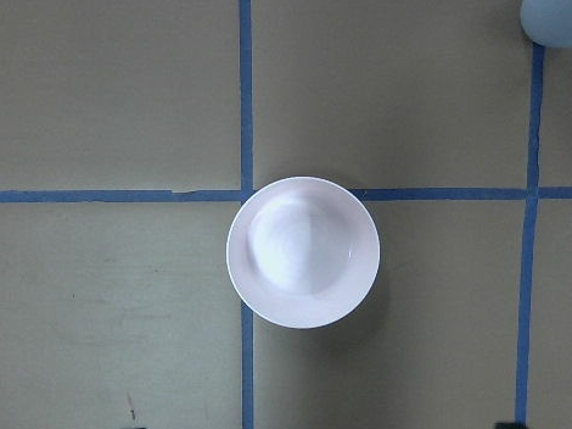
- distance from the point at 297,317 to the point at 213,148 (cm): 15.5
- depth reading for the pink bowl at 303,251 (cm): 47.5
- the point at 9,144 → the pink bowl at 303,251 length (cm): 26.2
